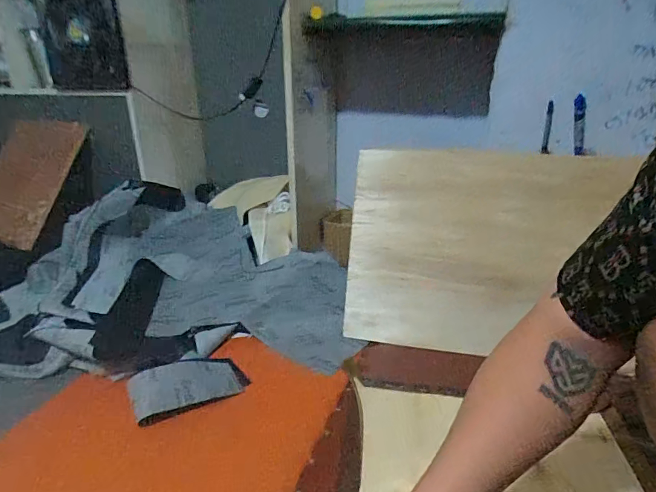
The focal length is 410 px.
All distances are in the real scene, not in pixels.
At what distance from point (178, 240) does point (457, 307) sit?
77.6 centimetres

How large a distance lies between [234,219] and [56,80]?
26.76 inches

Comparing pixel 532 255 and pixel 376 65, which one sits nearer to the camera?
pixel 532 255

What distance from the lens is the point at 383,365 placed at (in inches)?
32.32

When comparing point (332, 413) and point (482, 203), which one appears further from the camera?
point (482, 203)

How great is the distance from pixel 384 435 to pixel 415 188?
499 millimetres

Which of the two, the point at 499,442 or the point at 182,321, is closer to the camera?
the point at 499,442

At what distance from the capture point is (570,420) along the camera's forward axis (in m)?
0.336

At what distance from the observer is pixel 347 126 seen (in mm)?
1288

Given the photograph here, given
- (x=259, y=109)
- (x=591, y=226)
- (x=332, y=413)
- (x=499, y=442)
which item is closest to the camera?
(x=499, y=442)

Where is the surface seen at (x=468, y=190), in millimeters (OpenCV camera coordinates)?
(309, -123, 892)

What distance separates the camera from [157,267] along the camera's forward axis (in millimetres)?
1048

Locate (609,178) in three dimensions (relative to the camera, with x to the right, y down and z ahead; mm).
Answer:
(600, -144, 867)

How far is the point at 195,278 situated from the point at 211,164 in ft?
1.392

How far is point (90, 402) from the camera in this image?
702 mm

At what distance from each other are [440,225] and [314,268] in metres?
0.344

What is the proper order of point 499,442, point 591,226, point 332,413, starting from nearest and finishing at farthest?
point 499,442, point 332,413, point 591,226

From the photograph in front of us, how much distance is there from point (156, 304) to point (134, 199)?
0.391 meters

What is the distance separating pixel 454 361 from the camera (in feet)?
2.694

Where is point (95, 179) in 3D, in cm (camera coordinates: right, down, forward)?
(-77.7, -22.1, 135.9)

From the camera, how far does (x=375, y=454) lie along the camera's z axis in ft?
2.049

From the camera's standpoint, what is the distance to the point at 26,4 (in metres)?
1.040

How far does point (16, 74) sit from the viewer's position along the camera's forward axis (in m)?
1.265
